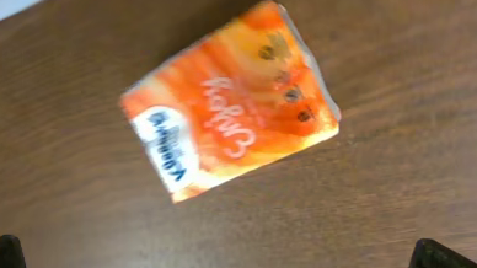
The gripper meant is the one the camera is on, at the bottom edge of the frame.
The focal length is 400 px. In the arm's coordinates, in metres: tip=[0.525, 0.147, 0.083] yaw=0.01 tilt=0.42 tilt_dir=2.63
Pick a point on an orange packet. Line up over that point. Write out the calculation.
Orange packet: at (231, 107)
Spot straight below the gripper: (289, 151)
Offset right in the picture ≈ -0.017 m
Offset up in the picture ≈ 0.024 m
Picture right, in the arm's axes = (cos(yaw), sin(yaw)) = (cos(0.01), sin(0.01)) = (1.000, 0.010)
Picture up, in the arm's axes = (-sin(yaw), cos(yaw)) = (-0.010, 1.000)
Move = offset right × picture right + offset up × picture up = -0.017 × (1.000, 0.010) + 0.024 × (-0.010, 1.000) = (-0.017, 0.024) m
New position = tip + move = (0.525, 0.147) + (-0.017, 0.024) = (0.508, 0.171) m
Length of the move = √((-0.017)² + 0.024²) = 0.029 m
Lined up before moving (within 0.02 m)? 0.029 ≥ 0.02, so no
